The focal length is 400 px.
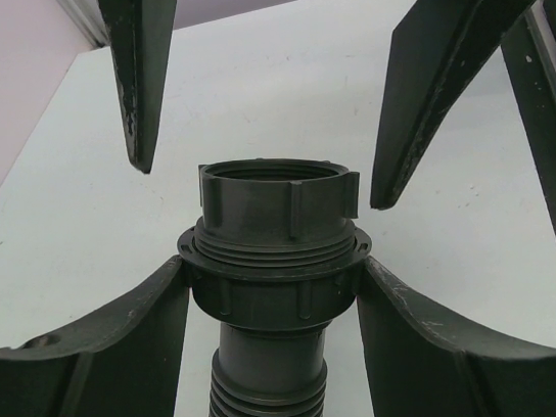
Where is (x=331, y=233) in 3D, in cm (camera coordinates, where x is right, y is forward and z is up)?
(1.8, 13.2, -0.8)

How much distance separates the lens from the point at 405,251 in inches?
13.94

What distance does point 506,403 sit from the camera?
5.3cm

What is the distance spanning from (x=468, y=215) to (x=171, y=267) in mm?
303

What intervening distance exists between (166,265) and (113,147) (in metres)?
0.487

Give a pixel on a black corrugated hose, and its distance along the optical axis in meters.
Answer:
(267, 404), 0.136 meters

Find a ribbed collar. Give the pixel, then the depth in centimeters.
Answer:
(273, 299), 12.7 centimeters

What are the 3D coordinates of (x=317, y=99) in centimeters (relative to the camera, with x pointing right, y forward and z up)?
(4.9, 49.8, 13.5)

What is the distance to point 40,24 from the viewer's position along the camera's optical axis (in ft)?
2.281

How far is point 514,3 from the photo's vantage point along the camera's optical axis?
0.111 m

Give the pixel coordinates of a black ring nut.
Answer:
[277, 201]

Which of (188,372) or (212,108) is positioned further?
(212,108)

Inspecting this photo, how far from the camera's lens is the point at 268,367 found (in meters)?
0.136

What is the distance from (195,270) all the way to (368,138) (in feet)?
1.120

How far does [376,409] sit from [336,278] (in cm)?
4.1

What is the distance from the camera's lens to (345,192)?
0.445 ft

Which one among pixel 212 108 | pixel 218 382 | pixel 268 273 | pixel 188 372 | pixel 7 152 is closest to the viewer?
pixel 268 273

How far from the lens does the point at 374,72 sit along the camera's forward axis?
0.493 m

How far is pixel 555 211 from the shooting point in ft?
1.089

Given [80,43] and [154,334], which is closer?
[154,334]
